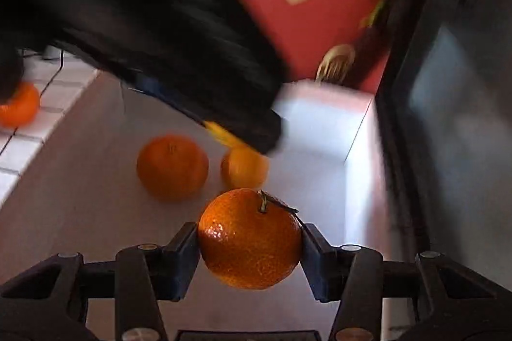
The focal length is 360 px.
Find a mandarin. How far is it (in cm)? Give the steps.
Pixel: (250, 244)
Edge pixels: (204, 211), (292, 269)
Apparent size = sqrt((292 - 204)^2 + (269 - 211)^2) = 105 px
Real size: about 3.7 cm
Depth = focal length * real size / apparent size = 360 * 3.7 / 105 = 12.7 cm
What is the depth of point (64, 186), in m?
0.218
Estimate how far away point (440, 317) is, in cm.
5.7
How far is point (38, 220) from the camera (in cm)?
19.0
